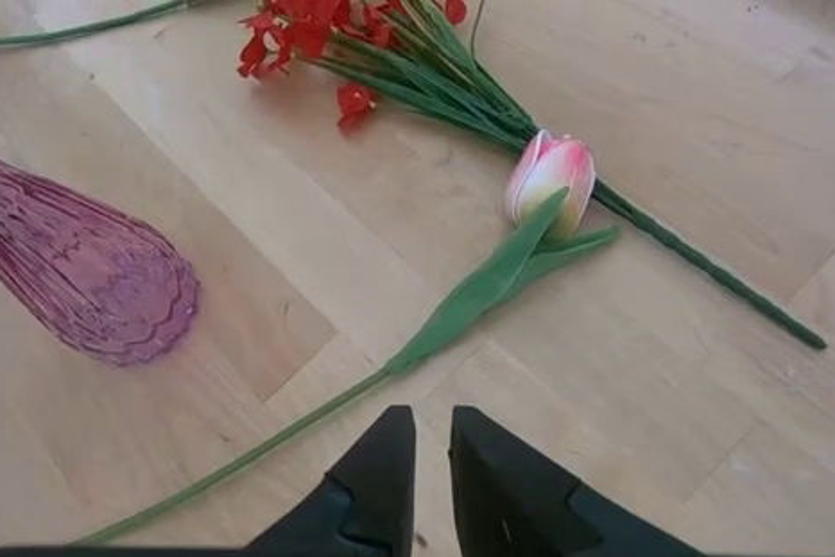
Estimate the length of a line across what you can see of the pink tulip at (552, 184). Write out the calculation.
Physical size ≈ 3.4 cm
Opposite edges: (515, 168), (589, 201)
Size in the image = √((589 - 515)² + (201 - 168)²) = 81 px
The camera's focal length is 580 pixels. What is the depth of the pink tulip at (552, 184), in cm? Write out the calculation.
Distance = focal length × physical size / size in the image = 580 × 3.4 / 81 = 24.3 cm
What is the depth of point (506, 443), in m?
0.09
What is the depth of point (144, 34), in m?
0.37
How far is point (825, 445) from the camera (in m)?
0.21
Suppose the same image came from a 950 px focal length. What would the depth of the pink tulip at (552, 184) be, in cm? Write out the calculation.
Distance = focal length × physical size / size in the image = 950 × 3.4 / 81 = 39.9 cm
